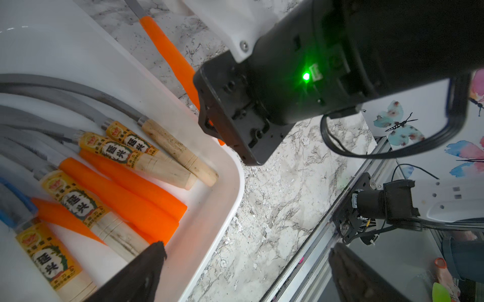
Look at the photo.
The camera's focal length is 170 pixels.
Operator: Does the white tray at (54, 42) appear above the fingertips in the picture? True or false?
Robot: True.
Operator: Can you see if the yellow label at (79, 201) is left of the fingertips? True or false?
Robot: true
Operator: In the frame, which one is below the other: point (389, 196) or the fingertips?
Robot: In the frame, the fingertips are below point (389, 196).
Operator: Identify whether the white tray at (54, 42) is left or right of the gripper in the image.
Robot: Left, judging by the image.
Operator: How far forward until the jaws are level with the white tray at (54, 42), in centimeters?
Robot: 19.9 cm along the approach axis.
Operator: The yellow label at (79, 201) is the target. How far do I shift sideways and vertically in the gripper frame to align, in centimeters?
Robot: It's 17.6 cm left and 3.7 cm down.
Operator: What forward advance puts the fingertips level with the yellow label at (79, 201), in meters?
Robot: 0.078 m from the fingertips.
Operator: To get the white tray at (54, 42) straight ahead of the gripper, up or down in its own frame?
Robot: The gripper should go up.
